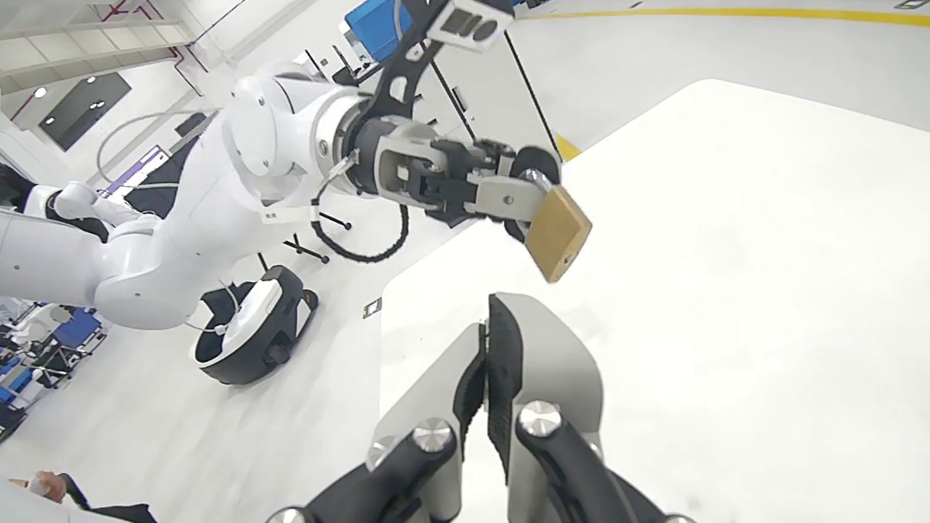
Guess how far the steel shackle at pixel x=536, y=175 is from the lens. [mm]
About 239 millimeters.

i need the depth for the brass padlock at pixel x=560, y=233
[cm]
About 22.4 centimeters.

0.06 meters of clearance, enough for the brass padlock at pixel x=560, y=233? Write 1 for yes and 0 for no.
1

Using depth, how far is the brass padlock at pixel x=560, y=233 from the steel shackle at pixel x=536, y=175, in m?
About 0.041 meters.

